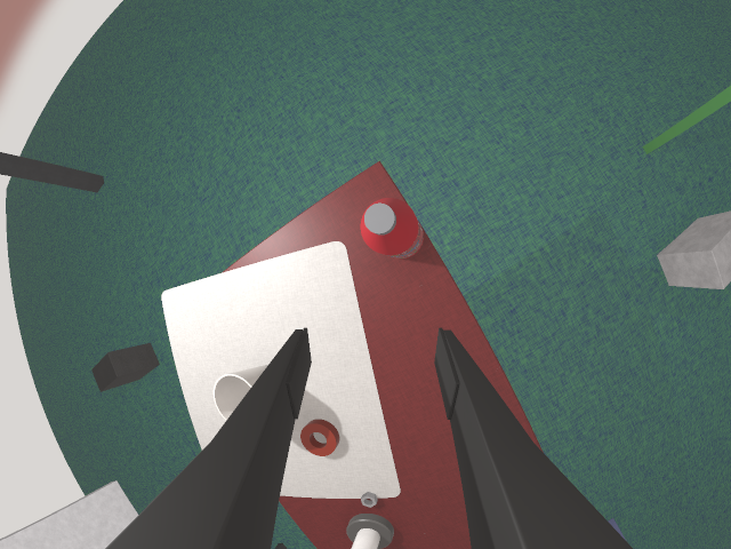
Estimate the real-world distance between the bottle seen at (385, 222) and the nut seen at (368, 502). 50 cm
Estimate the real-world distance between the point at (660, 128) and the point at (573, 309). 109 cm
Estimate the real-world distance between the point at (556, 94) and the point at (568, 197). 52 cm
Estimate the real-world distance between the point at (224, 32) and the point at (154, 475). 331 cm
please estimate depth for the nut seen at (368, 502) 49 cm
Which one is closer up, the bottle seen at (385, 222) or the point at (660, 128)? the bottle seen at (385, 222)
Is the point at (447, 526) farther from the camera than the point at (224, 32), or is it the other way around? the point at (224, 32)
